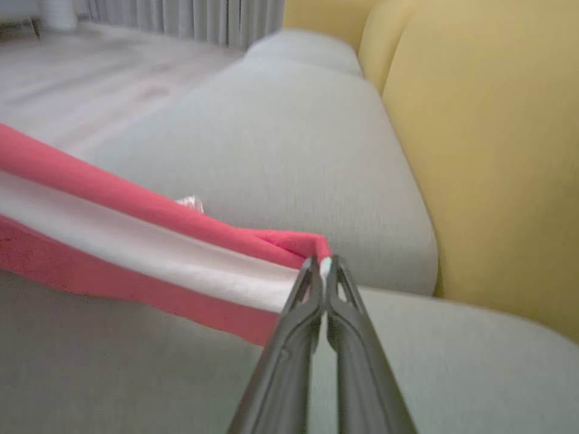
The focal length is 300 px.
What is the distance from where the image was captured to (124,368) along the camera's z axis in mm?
188

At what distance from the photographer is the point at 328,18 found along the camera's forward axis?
220.5 centimetres

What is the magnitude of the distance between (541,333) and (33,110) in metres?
1.822

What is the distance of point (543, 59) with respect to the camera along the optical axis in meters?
0.346

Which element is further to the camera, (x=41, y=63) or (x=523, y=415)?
(x=41, y=63)

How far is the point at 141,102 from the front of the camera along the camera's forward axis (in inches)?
62.85

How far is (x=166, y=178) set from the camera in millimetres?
429

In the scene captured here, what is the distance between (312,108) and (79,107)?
124.2 cm

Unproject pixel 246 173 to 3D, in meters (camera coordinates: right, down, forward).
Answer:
(-0.061, -0.062, 0.452)

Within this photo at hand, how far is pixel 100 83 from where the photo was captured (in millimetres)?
1739

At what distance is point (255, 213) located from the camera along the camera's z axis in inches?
15.98

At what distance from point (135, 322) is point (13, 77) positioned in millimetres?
2064

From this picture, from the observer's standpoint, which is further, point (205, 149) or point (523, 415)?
point (205, 149)

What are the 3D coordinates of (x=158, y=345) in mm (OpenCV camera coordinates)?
(-89, 87, 205)

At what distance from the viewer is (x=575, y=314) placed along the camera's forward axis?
35.3 cm

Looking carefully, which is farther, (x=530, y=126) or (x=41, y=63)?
(x=41, y=63)

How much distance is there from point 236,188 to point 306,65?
893 mm

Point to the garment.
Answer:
(85, 241)
